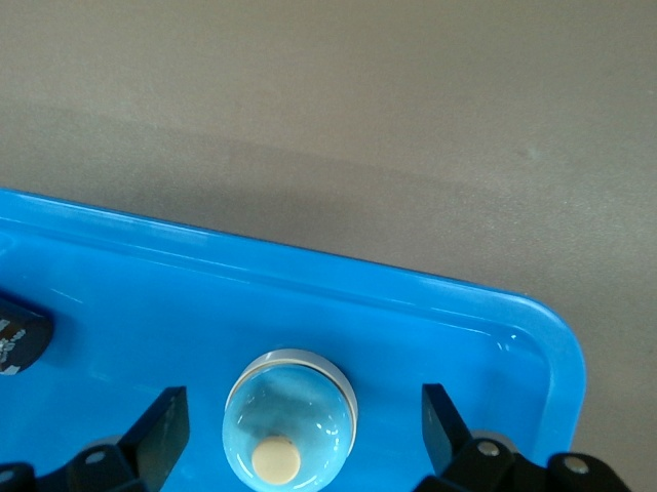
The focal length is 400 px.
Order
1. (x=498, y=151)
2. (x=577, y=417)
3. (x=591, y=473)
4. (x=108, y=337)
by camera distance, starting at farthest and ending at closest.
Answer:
(x=108, y=337)
(x=498, y=151)
(x=577, y=417)
(x=591, y=473)

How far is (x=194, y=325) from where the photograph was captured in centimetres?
20.1

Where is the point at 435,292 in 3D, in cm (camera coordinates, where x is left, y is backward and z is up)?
(-4.2, -16.0, -1.8)

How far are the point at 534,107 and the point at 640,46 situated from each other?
51mm

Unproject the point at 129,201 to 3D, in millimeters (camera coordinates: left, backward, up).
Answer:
(103, -202, 24)

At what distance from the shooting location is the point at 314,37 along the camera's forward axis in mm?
187

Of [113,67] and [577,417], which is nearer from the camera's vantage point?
[577,417]

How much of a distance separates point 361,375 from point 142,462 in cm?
10.8

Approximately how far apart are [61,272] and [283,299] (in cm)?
11.9

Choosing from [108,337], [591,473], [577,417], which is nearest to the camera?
[591,473]

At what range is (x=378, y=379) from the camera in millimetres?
195

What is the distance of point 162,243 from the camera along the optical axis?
0.168m

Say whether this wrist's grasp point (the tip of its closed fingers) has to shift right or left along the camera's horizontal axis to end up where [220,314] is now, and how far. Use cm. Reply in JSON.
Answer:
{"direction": "left", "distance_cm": 4.5}

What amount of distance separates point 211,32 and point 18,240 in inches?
5.80

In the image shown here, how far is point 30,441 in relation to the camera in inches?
8.47

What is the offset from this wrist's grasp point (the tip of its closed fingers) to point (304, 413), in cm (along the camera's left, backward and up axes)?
(0.0, -0.4, -1.1)

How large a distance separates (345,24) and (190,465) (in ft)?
0.775

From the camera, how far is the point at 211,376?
0.666 feet

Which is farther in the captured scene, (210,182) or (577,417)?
(210,182)

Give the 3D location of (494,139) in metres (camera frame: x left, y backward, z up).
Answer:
(-0.076, -0.184, 0.050)

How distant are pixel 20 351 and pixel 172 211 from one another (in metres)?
0.099

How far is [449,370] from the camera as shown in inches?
7.52

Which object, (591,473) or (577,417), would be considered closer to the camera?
(591,473)

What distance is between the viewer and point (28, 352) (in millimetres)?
195

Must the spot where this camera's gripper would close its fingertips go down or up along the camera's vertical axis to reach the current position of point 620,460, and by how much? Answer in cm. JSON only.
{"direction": "down", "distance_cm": 4.4}

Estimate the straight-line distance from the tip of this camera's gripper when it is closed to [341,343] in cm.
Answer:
3.8

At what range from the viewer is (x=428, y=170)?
18.8 centimetres
